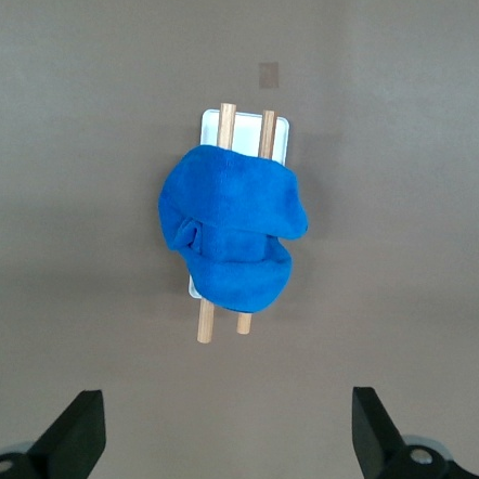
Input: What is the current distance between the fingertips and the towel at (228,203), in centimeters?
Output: Approximately 25.2 centimeters.
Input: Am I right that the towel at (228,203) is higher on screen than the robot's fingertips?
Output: Yes.
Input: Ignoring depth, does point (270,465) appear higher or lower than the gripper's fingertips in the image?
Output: Lower.
